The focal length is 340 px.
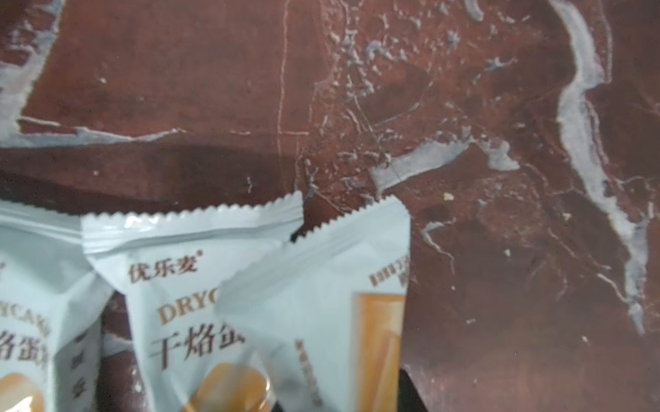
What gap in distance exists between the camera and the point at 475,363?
0.377 ft

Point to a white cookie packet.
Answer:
[327, 355]

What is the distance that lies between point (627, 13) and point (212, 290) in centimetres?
15.4

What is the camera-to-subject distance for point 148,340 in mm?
87

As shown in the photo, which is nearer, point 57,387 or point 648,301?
point 57,387

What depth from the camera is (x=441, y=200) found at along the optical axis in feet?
0.359

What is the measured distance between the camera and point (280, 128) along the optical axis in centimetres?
10.6

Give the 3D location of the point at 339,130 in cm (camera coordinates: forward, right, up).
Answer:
(10.6, 0.3, 2.3)

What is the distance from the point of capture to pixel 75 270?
0.090 meters

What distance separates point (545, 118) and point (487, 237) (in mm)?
42

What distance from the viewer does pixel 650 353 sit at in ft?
0.388

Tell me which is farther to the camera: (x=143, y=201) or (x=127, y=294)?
(x=143, y=201)

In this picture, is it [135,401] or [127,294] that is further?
[135,401]

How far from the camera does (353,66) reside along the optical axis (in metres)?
0.104

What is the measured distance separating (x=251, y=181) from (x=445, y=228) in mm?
65

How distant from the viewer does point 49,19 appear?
100mm

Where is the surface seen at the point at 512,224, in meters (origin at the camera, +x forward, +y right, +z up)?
(0.111, 0.062, -0.006)

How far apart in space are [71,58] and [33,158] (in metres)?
0.030
